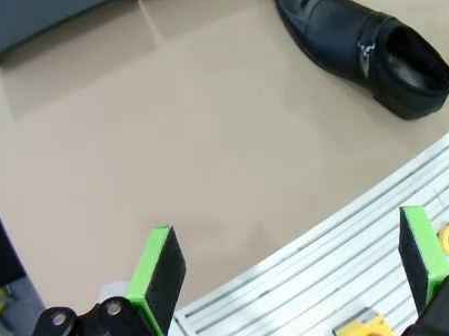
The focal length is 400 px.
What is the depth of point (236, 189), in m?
0.48
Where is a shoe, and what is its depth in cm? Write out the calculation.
Pixel: (352, 41)
Edge pixels: (340, 75), (379, 12)
Span in the image = sqrt((379 - 340)^2 + (75 - 12)^2) = 74 px
Physical span: about 9.7 cm
Depth = focal length * physical span / span in the image = 400 * 9.7 / 74 = 52.4 cm
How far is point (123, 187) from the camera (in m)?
0.46
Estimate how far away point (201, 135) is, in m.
0.49
